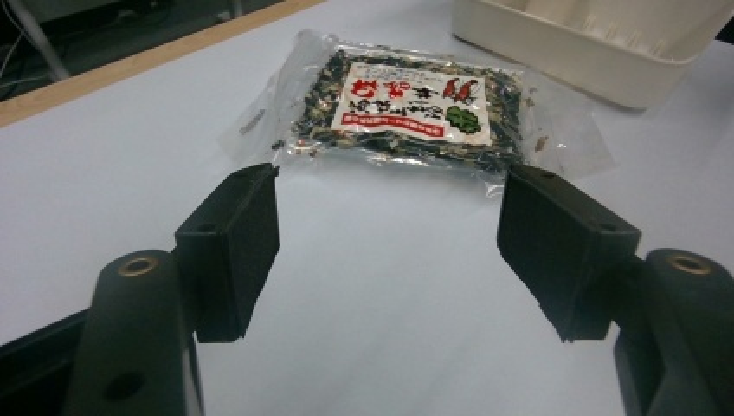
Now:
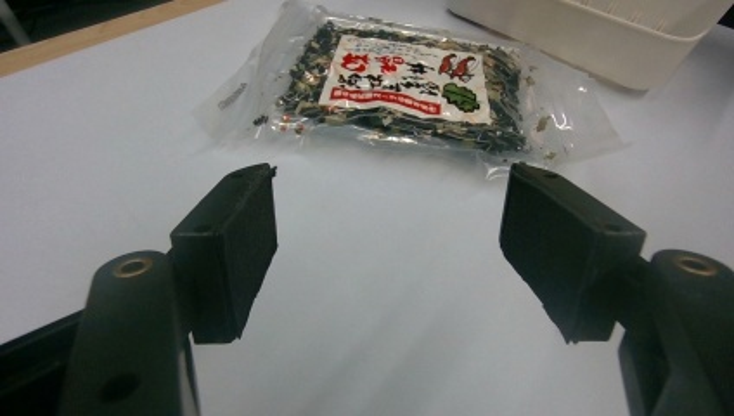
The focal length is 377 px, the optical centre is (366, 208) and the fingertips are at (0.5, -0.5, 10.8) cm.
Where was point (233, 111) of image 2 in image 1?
[253, 136]
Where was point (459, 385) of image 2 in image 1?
[458, 387]
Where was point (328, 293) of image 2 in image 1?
[335, 301]
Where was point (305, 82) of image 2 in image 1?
[319, 108]
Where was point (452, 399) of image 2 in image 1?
[451, 399]
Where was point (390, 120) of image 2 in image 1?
[396, 143]
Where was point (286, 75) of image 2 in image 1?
[301, 102]
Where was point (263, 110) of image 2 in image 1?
[280, 135]
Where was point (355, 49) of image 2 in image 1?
[365, 76]
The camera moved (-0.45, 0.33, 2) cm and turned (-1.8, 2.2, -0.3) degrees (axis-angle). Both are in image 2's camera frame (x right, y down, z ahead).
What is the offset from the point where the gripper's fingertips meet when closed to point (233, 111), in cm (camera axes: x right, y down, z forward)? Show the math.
Same point in image 1: (253, 136)
Lens distortion: small
With the camera's turn undone = (253, 136) rotated by (1.8, -2.2, 0.3) degrees = (237, 122)
Parallax in y = 122 - 111 = 11 px
Pixels from centre = 122 - 208 = -86 px
Depth = (focal length · move down - pixels from centre · move ahead) / parallax = (377 · 0.33 - (-86) · 2) / 11 = (124.41 - (-172)) / 11 = 296.41 / 11 = 26.9 cm
Right of the camera = (x - centre x) · depth / focal length = (233 - 366) · 26.9 / 377 = -9.5 cm
Down from the camera = (y - centre y) · depth / focal length = (111 - 208) · 26.9 / 377 = -6.9 cm
Offset = (right, down, depth) - fingertips = (-9.5, -6.9, 26.9) - (0.5, -0.5, 10.8) = (-10.0, -6.4, 16.1) cm
Would closing now pinch that exact spot? no
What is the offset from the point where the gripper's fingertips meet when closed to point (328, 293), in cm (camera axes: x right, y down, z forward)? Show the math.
Same point in image 1: (335, 301)
Lens distortion: small
With the camera's turn undone = (335, 301) rotated by (1.8, -2.2, 0.3) degrees = (320, 289)
Parallax in x = 320 - 328 = -8 px, too small to triangulate
Estimated depth ≈ 18.9 cm
Right of the camera = (x - centre x) · depth / focal length = (328 - 366) · 18.9 / 377 = -1.9 cm
Down from the camera = (y - centre y) · depth / focal length = (293 - 208) · 18.9 / 377 = 4.3 cm
Offset = (right, down, depth) - fingertips = (-1.9, 4.3, 18.9) - (0.5, -0.5, 10.8) = (-2.4, 4.8, 8.1) cm
Would closing now pinch that exact spot? no
